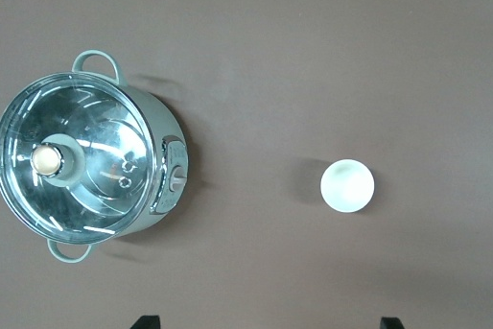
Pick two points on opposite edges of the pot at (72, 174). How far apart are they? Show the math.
True size ~ 26.2 cm
Opposite edges: (8, 204), (167, 108)
Size in pixels = sqrt((167 - 8)**2 + (204 - 108)**2) = 186 px
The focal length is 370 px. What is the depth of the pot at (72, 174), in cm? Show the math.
Depth = focal length * true size / size in pixels = 370 * 26.2 / 186 = 52.1 cm
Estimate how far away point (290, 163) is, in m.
0.628
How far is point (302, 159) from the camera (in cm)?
62.5
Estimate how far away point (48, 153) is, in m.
0.464
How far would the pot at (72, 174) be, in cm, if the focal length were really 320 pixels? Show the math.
Depth = focal length * true size / size in pixels = 320 * 26.2 / 186 = 45.1 cm
